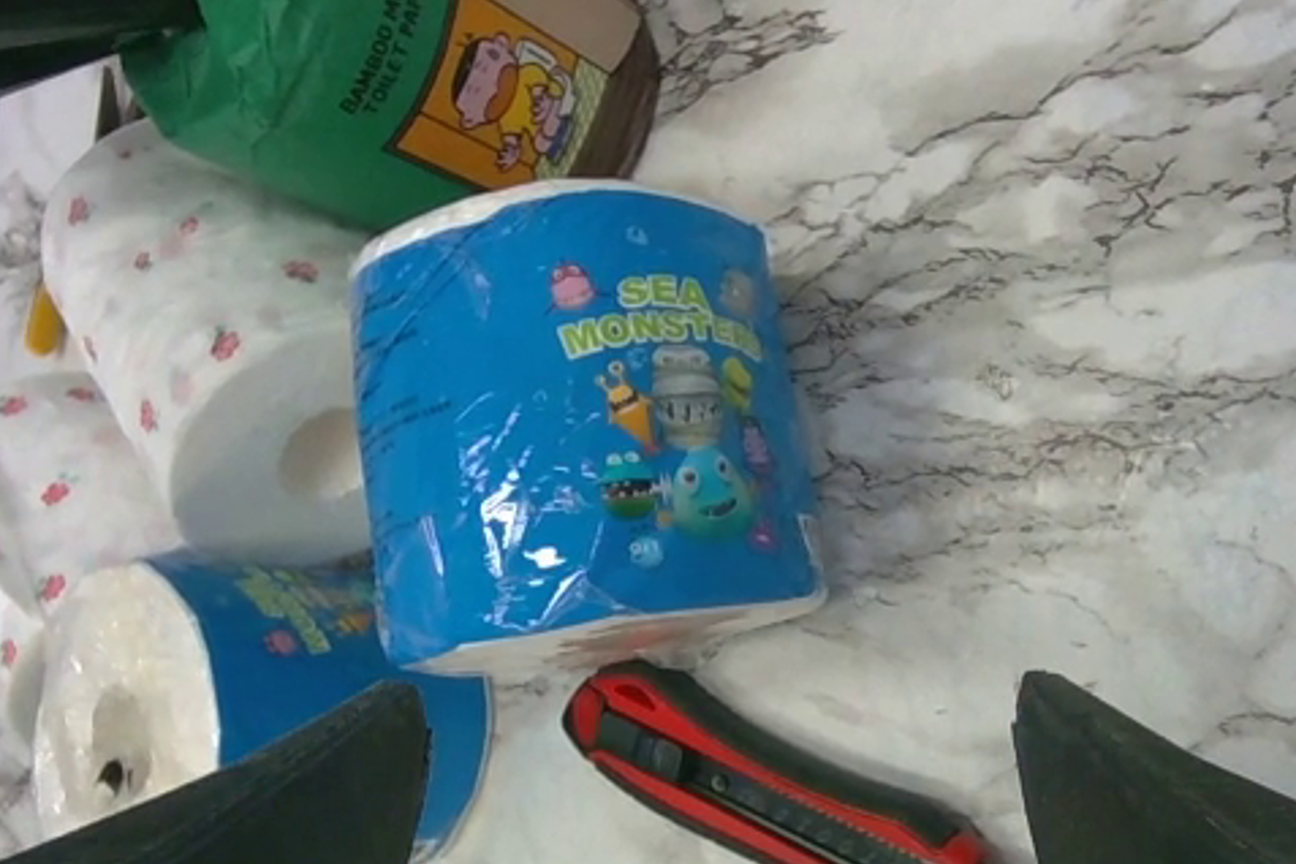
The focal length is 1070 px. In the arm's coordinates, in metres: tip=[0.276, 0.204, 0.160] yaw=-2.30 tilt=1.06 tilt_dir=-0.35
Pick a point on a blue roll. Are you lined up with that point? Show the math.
Blue roll: pixel (585, 446)
Going straight down, the gripper lands at: (1053, 672)
Error right in the image ≈ -0.068 m
Error up in the image ≈ 0.051 m
Image right, in the arm's axes = (cos(yaw), sin(yaw)) = (cos(-2.30), sin(-2.30)) = (-0.666, -0.746)
Image up, in the arm's axes = (-sin(yaw), cos(yaw)) = (0.746, -0.666)
Move = error right × image right + error up × image up = -0.068 × (-0.666, -0.746) + 0.051 × (0.746, -0.666) = (0.083, 0.017) m
New position = tip + move = (0.276, 0.204) + (0.083, 0.017) = (0.359, 0.221) m
Length of the move = √(0.083² + 0.017²) = 0.085 m
Lined up (within 0.02 m)? 0.085 ≥ 0.02, so no
